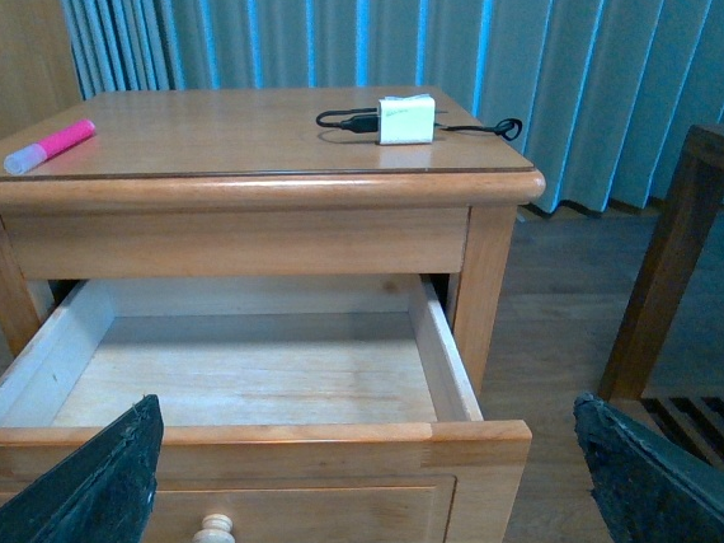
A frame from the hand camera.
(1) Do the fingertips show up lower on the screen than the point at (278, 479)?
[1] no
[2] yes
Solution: [1] no
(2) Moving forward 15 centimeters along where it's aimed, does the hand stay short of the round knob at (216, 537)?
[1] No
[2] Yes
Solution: [1] No
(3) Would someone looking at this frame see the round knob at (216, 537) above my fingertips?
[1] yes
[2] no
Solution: [2] no
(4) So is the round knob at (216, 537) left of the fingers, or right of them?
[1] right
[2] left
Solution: [2] left
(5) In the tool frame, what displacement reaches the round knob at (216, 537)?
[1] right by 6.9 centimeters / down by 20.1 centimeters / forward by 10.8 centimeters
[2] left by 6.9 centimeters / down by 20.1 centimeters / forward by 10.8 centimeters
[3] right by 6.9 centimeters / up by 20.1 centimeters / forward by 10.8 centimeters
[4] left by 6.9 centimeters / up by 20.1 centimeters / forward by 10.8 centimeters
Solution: [2] left by 6.9 centimeters / down by 20.1 centimeters / forward by 10.8 centimeters
